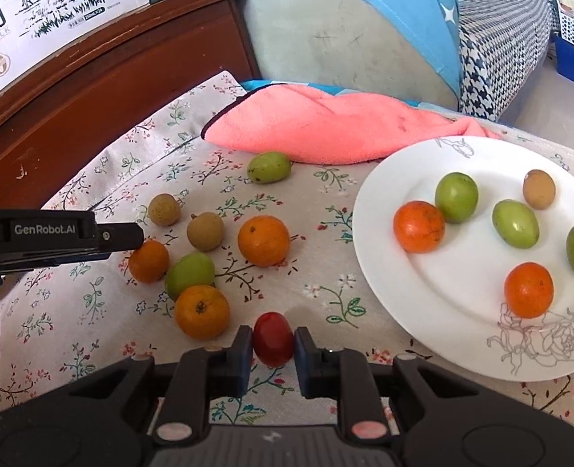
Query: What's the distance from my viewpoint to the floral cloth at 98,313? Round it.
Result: About 0.22m from the camera.
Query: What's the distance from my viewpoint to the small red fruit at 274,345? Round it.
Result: About 0.13m from the camera.
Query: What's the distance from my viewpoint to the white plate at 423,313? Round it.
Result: About 0.16m from the camera.
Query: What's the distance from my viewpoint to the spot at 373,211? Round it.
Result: About 0.21m from the camera.
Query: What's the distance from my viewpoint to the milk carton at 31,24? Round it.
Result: About 0.26m from the camera.
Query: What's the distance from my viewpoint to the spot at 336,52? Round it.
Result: About 0.39m from the camera.
